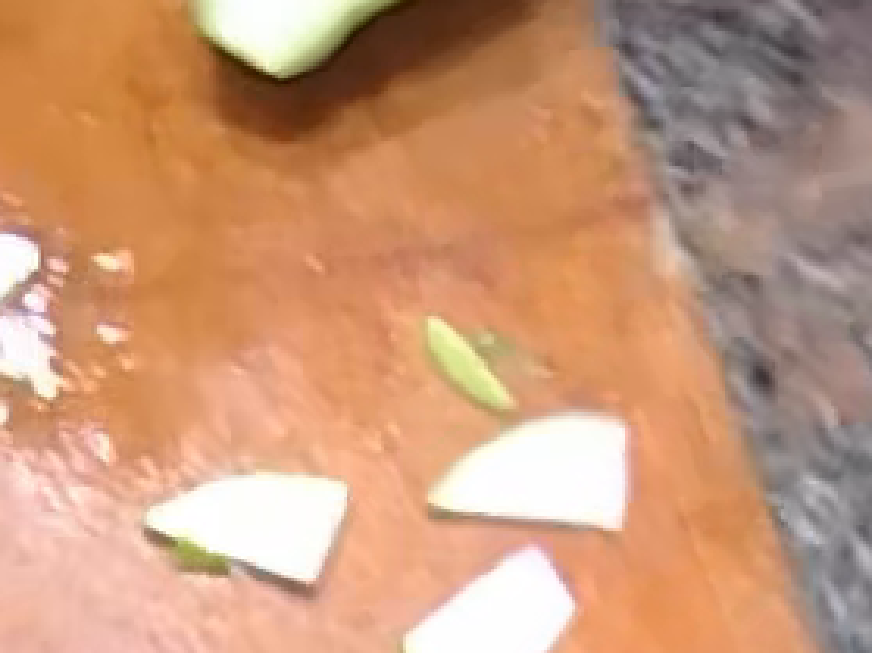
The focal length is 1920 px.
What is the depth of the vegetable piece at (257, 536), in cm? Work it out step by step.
Edge pixels: (148, 509), (331, 554)
Actual span ≈ 5.4 cm
Span in the image = √((331 − 148)² + (554 − 509)²) = 188 px
Depth = focal length × actual span / span in the image = 1920 × 5.4 / 188 = 55.1 cm
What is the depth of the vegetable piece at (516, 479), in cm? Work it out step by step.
Edge pixels: (435, 482), (628, 502)
Actual span ≈ 5.7 cm
Span in the image = √((628 − 435)² + (502 − 482)²) = 194 px
Depth = focal length × actual span / span in the image = 1920 × 5.7 / 194 = 56.4 cm
